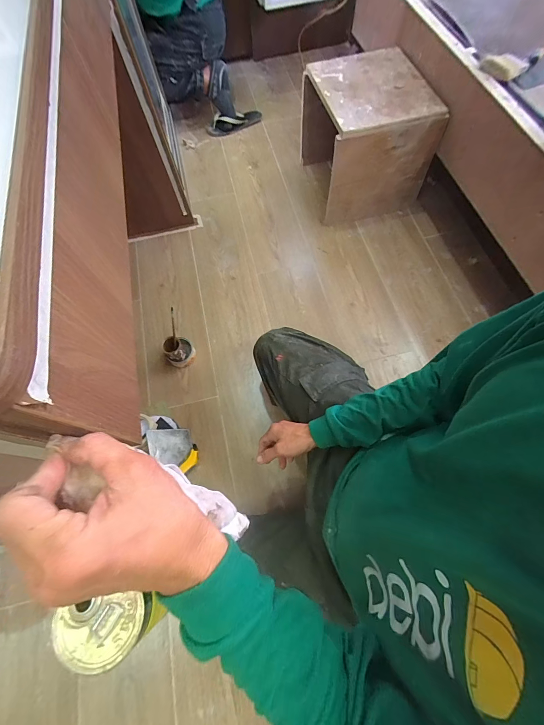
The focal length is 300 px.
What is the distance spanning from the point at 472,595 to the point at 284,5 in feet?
6.161

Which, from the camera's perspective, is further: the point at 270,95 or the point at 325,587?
the point at 270,95

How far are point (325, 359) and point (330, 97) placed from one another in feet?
2.703

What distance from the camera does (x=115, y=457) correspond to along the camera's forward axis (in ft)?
0.610

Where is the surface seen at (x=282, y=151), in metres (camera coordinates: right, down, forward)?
(0.047, -0.908, 1.313)

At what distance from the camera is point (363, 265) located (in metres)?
1.066

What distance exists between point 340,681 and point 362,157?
1117 mm

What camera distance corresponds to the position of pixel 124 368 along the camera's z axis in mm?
284

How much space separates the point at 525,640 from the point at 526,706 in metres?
0.027

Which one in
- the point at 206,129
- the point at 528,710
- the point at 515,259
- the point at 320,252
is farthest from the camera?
the point at 206,129

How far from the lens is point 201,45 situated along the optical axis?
1.129 meters

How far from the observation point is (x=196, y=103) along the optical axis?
54.47 inches

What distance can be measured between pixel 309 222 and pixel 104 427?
1122 mm

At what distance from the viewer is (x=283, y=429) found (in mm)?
563

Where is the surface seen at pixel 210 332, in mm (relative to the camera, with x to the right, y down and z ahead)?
(-200, -96, 986)

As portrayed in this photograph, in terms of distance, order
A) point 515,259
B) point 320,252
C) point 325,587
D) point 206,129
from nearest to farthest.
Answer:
point 325,587 → point 515,259 → point 320,252 → point 206,129

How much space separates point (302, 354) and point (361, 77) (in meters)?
0.924

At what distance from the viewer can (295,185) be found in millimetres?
1237

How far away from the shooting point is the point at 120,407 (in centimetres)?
25.9

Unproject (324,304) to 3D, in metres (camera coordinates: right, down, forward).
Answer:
(0.173, -0.191, 1.011)

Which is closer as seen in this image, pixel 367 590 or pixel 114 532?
pixel 114 532

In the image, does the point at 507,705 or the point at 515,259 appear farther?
the point at 515,259

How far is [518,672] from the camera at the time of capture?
0.161 meters
